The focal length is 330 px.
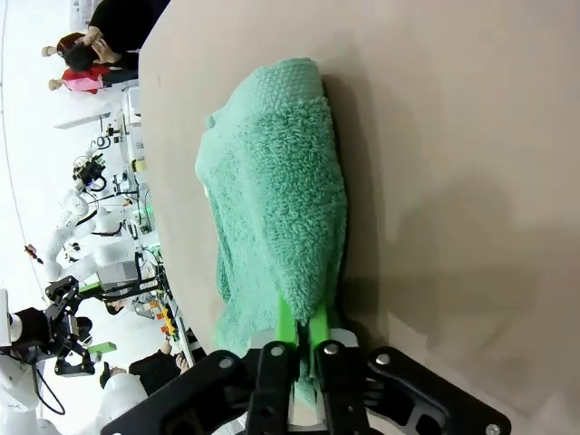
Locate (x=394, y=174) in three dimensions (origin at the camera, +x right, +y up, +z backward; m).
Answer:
(0.041, 0.019, -0.124)

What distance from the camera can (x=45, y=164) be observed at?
3.75 m

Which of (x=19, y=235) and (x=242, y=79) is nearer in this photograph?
(x=242, y=79)

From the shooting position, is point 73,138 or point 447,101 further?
point 73,138

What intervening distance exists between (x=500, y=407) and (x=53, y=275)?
1933mm

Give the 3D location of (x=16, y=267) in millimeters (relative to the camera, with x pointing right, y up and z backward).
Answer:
(-4104, -677, -3651)

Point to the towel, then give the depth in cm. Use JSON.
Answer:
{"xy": [276, 207], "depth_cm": 12.5}

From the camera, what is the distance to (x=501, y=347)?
9.4cm

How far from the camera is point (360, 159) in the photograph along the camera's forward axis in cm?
13.7

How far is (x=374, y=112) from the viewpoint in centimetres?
12.4

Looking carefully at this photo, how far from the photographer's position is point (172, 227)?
547mm

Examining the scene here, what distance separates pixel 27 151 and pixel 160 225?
15.185ft

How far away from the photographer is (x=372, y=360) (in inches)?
3.71

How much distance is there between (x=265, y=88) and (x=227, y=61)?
0.432 ft

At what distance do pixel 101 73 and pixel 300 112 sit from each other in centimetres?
482.6

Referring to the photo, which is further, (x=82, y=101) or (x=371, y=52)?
(x=82, y=101)

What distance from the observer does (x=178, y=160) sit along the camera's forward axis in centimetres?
41.8

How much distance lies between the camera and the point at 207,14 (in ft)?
0.81
